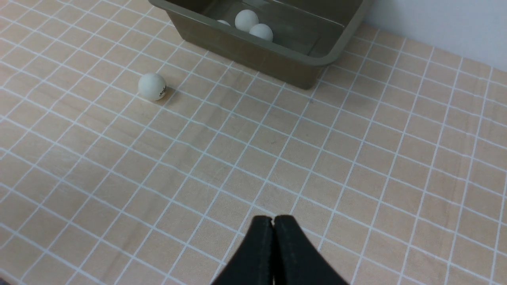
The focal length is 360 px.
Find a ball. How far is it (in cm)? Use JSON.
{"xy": [152, 86], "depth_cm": 51.7}
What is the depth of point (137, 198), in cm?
46.1
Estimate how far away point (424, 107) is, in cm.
54.7
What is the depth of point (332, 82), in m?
0.570
